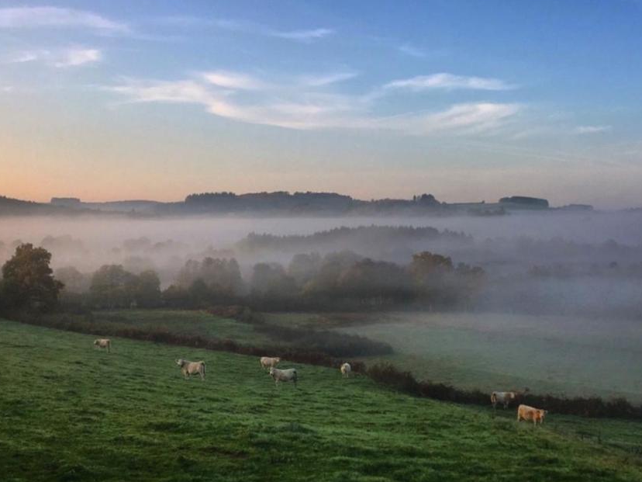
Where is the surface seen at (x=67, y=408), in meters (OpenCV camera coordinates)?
(-10.14, 6.75, 22.53)

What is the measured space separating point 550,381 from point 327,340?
2820 centimetres

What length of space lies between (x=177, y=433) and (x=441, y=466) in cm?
942

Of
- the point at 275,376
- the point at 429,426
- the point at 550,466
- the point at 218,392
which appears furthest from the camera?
the point at 275,376

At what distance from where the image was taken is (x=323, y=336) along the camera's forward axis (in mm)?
72741

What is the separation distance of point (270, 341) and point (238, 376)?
28.4 meters

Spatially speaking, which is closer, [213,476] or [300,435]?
[213,476]

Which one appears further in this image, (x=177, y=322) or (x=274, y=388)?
(x=177, y=322)

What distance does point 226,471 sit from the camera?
53.3 feet

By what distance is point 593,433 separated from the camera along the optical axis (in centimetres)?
3106

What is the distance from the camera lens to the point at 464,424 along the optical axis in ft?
85.0

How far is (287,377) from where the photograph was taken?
3865 centimetres

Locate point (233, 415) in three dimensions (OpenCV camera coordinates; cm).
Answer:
(-378, 763, 2418)

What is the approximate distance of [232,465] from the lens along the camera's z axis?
1677cm

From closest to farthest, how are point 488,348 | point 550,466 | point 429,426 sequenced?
point 550,466 < point 429,426 < point 488,348

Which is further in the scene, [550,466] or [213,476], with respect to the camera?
[550,466]

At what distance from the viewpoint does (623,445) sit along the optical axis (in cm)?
2649

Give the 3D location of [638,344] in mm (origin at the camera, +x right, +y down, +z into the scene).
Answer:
(44750, 14607, 75774)

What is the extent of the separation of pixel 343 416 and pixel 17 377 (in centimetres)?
1605

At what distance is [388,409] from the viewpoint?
30.2 metres

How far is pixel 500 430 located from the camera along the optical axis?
2481 centimetres

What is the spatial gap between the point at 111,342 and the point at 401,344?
126 ft

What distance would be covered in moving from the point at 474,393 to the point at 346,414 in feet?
54.7
